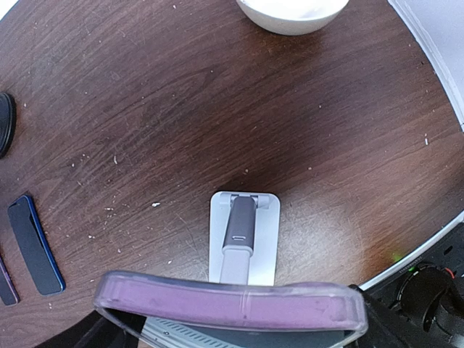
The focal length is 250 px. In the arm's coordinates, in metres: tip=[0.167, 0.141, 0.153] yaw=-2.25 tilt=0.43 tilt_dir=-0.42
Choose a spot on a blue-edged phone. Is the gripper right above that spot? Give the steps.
Blue-edged phone: pixel (34, 248)
Going straight down, the gripper lands at: (249, 258)
Error right in the image ~ -0.311 m
Error up in the image ~ -0.048 m, after correcting for the viewing angle (in raw pixels, the point is above the landing spot)
Image right, in the arm's axes = (cos(yaw), sin(yaw)) = (cos(-2.25), sin(-2.25)) = (-0.628, -0.778)
Image up, in the arm's axes = (-sin(yaw), cos(yaw)) = (0.778, -0.628)
Move = error right * image right + error up * image up = -0.311 * (-0.628, -0.778) + (-0.048) * (0.778, -0.628) = (0.158, 0.272) m
Goal = tip + move = (0.167, 0.141) + (0.158, 0.272) = (0.325, 0.413) m
Distance to move = sqrt(0.158**2 + 0.272**2) = 0.315 m
Lined up (within 0.02 m)? 0.315 >= 0.02, so no
